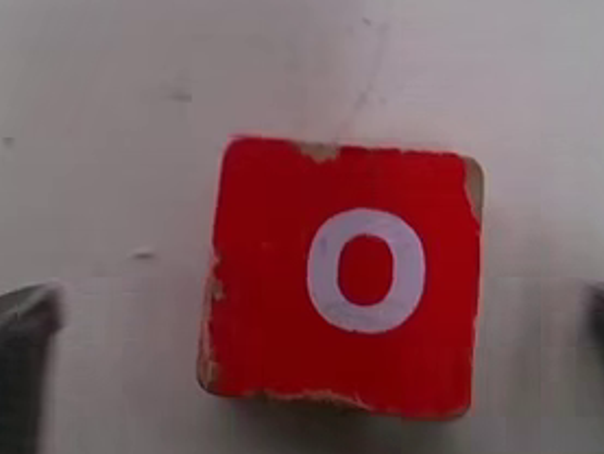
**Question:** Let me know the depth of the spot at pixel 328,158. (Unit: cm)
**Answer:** 9.8 cm.

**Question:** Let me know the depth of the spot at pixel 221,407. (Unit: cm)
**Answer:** 10.4 cm.

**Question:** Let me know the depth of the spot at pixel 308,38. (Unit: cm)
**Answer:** 11.5 cm.

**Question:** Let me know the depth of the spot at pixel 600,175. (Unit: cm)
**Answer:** 10.9 cm.

